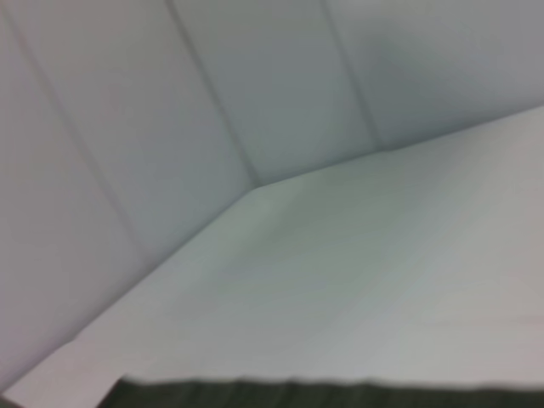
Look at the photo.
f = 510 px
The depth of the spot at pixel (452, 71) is 92.6 centimeters.
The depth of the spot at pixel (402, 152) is 101.3 centimeters.
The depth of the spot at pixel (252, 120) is 122.4 centimeters.
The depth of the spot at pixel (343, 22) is 98.2 centimeters.
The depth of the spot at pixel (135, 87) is 110.2 centimeters.
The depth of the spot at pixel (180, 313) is 79.5 centimeters.
